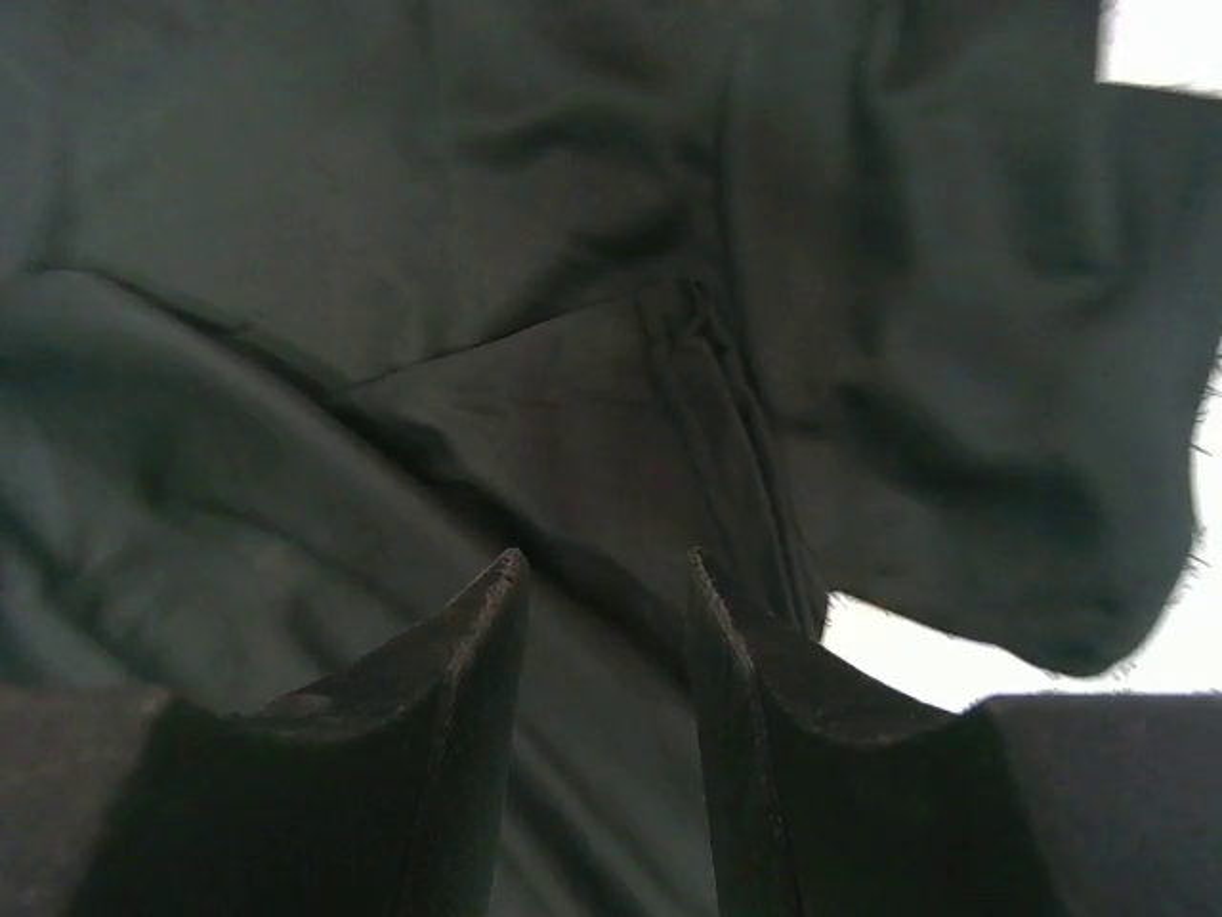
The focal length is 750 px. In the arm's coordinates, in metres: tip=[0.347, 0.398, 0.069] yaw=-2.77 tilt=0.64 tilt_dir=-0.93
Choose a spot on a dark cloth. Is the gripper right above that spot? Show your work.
Dark cloth: at (829, 295)
Spot straight below the gripper: (641, 495)
Offset right in the picture: about 0.043 m
Offset up in the picture: about 0.051 m
Picture right, in the arm's axes = (cos(yaw), sin(yaw)) = (cos(-2.77), sin(-2.77)) = (-0.932, -0.363)
Picture up, in the arm's axes = (-sin(yaw), cos(yaw)) = (0.363, -0.932)
Move = offset right * picture right + offset up * picture up = 0.043 * (-0.932, -0.363) + 0.051 * (0.363, -0.932) = (-0.022, -0.063) m
New position = tip + move = (0.347, 0.398) + (-0.022, -0.063) = (0.325, 0.335) m
Distance to move = sqrt((-0.022)^2 + (-0.063)^2) = 0.067 m
Lined up (within 0.02 m)? 0.067 >= 0.02, so no
